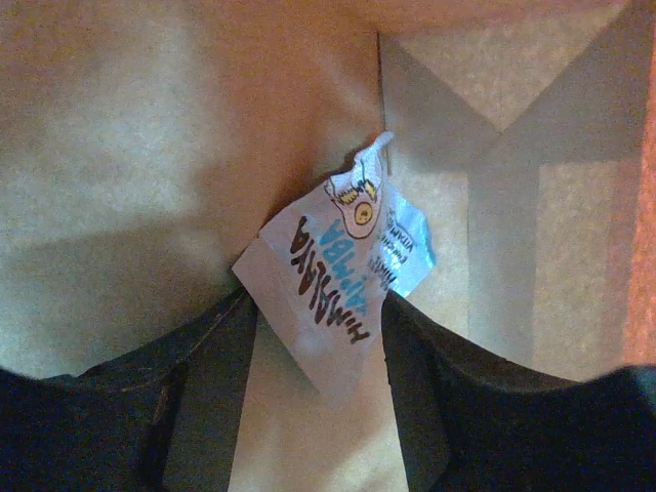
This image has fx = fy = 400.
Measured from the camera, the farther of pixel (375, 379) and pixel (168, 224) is pixel (375, 379).
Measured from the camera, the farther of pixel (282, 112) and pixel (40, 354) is pixel (282, 112).
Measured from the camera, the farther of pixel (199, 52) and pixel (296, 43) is pixel (296, 43).
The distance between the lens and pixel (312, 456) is 18.2 cm.
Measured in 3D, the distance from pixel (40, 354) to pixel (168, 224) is 4.8 cm.
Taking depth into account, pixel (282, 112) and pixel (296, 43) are 2.8 cm apart.
